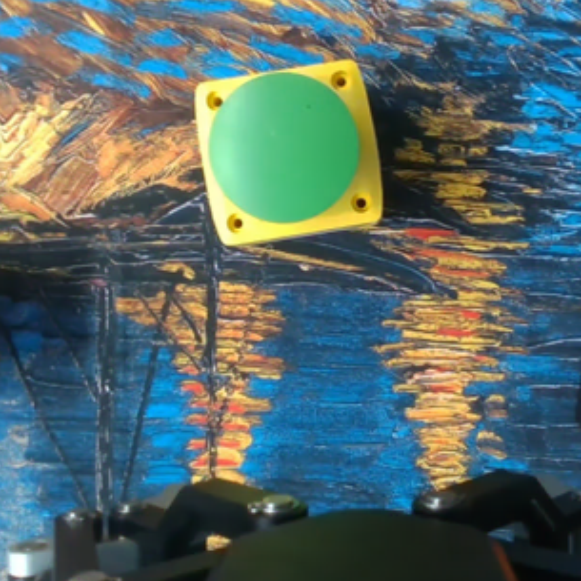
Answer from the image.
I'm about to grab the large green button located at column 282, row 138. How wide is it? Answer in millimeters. Approximately 59mm
